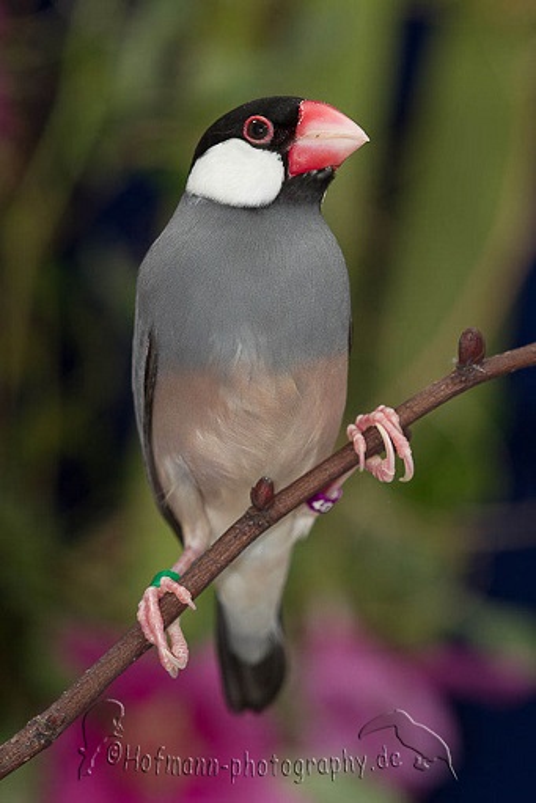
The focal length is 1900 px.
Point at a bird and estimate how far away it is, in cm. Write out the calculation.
Pixel: (245, 370)
Opposite edges: (231, 709), (274, 96)
Apparent size = √((274 − 231)² + (709 − 96)²) = 615 px
Real size ≈ 14.0 cm
Depth = focal length × real size / apparent size = 1900 × 14.0 / 615 = 43.3 cm
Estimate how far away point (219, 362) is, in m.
0.440
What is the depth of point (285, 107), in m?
0.401
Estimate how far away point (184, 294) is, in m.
0.423
